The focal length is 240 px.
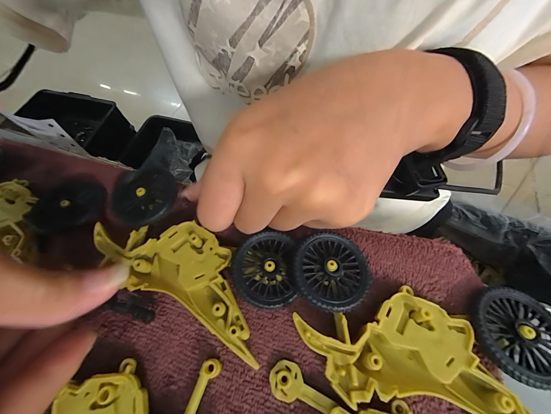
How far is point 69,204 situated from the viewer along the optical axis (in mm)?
142

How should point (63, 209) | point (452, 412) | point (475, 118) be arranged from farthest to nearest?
point (63, 209) > point (475, 118) > point (452, 412)

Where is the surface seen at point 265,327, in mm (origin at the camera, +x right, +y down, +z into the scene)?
(-5, 59, 115)

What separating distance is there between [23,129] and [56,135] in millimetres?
32

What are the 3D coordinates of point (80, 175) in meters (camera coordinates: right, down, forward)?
(-0.132, -0.021, 0.160)

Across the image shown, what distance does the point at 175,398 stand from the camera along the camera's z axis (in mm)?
104

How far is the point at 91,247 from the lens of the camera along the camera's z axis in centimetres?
13.1

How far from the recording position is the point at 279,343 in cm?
11.2

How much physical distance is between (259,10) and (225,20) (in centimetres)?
2.3

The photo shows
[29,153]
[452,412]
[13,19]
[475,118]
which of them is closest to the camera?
[452,412]

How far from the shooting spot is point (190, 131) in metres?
0.958

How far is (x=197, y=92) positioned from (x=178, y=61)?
0.087 feet

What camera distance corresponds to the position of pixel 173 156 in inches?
37.64

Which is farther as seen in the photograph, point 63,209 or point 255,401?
point 63,209

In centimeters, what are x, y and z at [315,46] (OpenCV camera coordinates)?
(2.7, -10.7, 15.7)

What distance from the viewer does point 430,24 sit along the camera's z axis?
0.119m

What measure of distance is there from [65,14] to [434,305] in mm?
317

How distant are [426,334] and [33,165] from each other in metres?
0.261

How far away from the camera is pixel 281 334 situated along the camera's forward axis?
0.114 m

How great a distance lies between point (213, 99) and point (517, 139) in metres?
0.223

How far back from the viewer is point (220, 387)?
0.104 m

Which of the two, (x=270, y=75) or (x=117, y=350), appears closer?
(x=117, y=350)

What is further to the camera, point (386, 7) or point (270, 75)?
point (270, 75)
